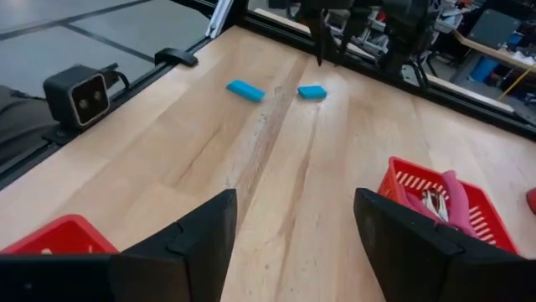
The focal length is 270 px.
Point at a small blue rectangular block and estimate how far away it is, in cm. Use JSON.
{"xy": [249, 92], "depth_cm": 39.5}
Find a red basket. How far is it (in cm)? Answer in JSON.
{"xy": [415, 179], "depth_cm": 29.3}
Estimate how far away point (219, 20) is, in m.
0.52
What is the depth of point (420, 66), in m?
0.58
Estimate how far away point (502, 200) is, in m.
0.39
